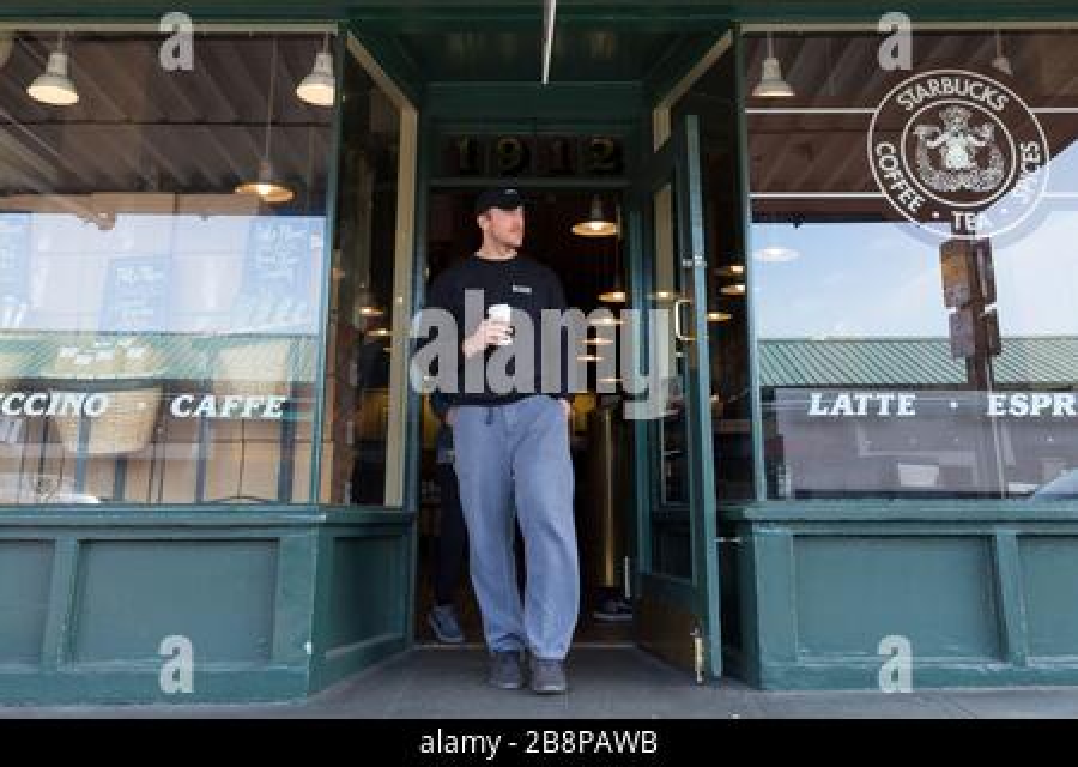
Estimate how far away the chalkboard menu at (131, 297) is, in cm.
357.8
